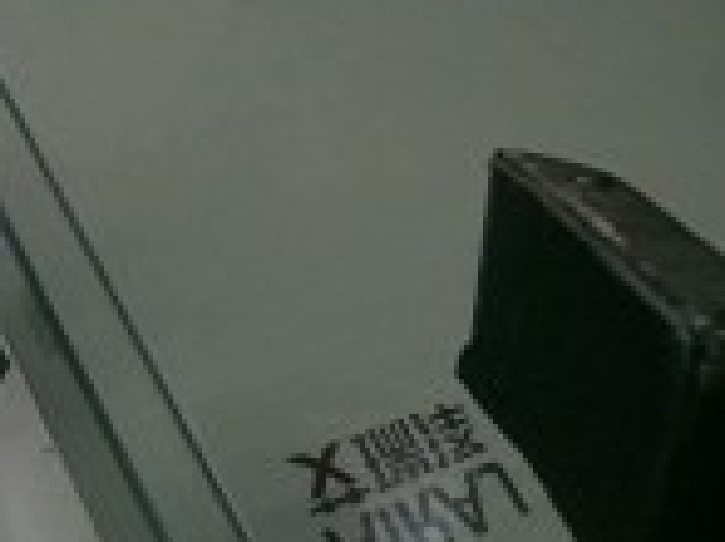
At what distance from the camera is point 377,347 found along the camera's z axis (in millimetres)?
143

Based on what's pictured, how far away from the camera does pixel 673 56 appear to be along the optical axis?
0.219 meters

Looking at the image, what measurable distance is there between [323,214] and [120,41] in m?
0.038

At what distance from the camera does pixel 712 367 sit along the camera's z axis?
75 millimetres

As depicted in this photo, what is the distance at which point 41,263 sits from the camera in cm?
11.6

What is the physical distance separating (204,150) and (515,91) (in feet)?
0.212

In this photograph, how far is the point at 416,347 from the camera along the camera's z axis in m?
0.148

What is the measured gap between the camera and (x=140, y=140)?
0.465ft

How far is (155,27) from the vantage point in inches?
5.99

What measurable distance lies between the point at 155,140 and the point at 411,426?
0.050 meters

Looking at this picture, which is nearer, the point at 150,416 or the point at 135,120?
the point at 150,416

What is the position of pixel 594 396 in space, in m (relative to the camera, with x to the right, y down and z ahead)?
(0.016, 0.009, 0.085)

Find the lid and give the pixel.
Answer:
[466,268]

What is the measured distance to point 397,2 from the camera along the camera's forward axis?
18.4 cm

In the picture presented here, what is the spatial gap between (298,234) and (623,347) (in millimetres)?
74

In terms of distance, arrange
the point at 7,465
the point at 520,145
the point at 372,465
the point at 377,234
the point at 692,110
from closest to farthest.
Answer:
the point at 7,465, the point at 372,465, the point at 377,234, the point at 520,145, the point at 692,110

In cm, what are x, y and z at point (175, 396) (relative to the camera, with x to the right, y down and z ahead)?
(-2.1, 1.4, 11.8)

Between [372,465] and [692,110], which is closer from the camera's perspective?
[372,465]
